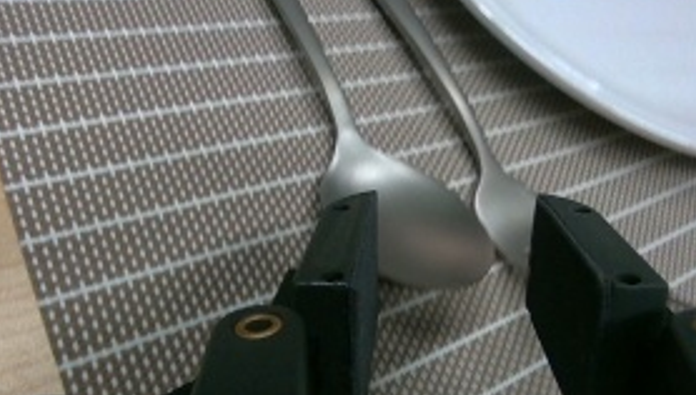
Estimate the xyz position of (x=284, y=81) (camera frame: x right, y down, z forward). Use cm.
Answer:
(-1.6, -3.1, 14.9)

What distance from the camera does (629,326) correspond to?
6.9cm

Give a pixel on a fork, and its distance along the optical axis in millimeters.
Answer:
(499, 198), 142 millimeters

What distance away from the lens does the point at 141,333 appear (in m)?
0.10

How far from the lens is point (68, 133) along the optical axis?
123 millimetres

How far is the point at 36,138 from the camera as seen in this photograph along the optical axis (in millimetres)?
121

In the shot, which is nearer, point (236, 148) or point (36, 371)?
point (36, 371)

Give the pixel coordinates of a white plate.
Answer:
(637, 36)

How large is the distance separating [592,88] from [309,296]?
0.12m

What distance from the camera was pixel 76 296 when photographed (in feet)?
0.35

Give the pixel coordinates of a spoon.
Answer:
[406, 223]

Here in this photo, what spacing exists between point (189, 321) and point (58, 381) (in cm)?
2.3

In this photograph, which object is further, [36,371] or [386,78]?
[386,78]

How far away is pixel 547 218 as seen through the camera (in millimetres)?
91

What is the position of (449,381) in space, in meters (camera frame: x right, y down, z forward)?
(0.022, 0.040, 0.115)

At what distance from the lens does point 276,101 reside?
0.14 metres

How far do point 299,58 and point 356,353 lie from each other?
0.335 ft

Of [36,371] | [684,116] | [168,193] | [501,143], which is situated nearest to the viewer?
[36,371]

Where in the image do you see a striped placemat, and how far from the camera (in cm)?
(123,121), 12.9 cm

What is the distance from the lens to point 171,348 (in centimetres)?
10.5

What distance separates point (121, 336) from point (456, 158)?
0.309ft
